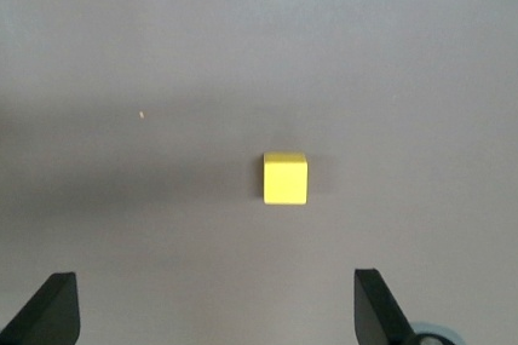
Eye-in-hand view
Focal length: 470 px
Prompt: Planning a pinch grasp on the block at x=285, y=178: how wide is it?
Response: about 51 mm

